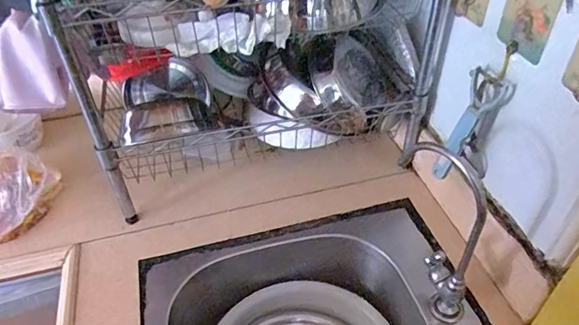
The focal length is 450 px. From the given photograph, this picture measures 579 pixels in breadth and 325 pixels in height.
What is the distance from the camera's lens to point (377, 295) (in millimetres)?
656

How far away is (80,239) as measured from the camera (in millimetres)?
672

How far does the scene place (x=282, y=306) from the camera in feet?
2.248

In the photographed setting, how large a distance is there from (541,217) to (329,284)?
0.996 feet

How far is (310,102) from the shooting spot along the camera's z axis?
2.347ft

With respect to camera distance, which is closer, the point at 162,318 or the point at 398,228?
the point at 162,318

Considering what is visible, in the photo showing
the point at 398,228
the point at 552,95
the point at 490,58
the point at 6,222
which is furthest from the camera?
the point at 398,228

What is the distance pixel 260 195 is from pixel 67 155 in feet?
1.251

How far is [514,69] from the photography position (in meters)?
0.513

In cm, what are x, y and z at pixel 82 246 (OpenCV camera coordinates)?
(-30.5, 12.3, 66.5)

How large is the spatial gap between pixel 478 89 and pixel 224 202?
1.325ft

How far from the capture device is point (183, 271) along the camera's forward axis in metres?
0.638

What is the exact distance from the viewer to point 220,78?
30.28 inches

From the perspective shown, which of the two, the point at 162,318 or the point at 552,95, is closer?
the point at 552,95

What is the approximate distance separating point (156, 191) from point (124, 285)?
0.506 ft

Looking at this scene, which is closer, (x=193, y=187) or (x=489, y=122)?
(x=489, y=122)

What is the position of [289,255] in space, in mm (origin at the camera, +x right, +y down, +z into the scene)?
(0, 140, 675)

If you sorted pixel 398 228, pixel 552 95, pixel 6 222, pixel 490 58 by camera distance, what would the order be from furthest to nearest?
pixel 398 228 → pixel 6 222 → pixel 490 58 → pixel 552 95

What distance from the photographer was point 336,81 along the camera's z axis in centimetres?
70.9

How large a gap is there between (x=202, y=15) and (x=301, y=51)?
0.183 meters

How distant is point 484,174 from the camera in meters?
0.609

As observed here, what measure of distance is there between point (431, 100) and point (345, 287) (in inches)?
12.29

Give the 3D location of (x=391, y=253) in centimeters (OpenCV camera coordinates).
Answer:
(16.2, 14.3, 71.3)
